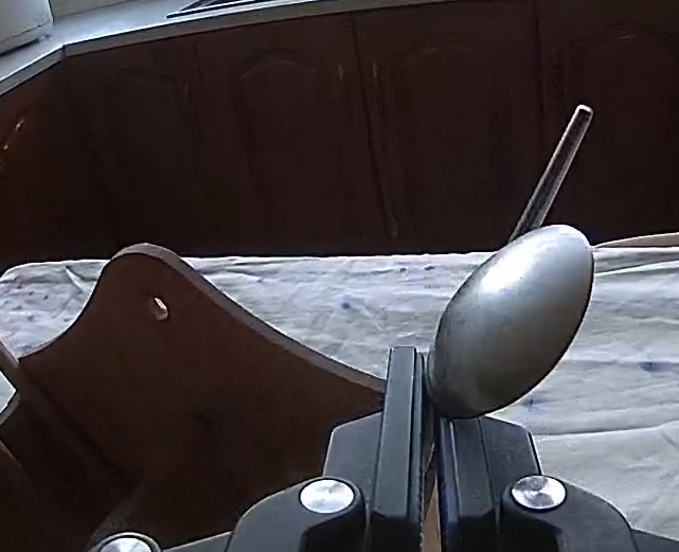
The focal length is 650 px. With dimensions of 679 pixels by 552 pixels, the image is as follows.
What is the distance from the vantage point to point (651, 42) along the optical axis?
1.05 m

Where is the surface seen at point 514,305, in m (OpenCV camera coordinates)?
(0.026, 0.005, 0.097)

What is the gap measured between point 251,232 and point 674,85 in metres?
0.99

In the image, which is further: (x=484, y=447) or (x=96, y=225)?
(x=96, y=225)

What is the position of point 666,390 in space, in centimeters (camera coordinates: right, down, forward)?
(17.1, 6.5, 31.2)

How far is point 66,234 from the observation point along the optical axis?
144.3 cm

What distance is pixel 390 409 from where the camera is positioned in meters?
0.10

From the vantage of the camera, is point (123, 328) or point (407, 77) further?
point (407, 77)

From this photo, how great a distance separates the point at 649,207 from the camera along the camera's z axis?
4.071 feet

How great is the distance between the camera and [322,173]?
1.41 metres

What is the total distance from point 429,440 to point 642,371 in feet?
0.89

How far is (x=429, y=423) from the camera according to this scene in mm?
106

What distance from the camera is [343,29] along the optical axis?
120.2cm

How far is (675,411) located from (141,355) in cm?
26.2

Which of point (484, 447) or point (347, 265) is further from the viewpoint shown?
point (347, 265)

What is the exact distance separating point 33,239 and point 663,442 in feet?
4.42

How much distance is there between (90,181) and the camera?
151.9 cm
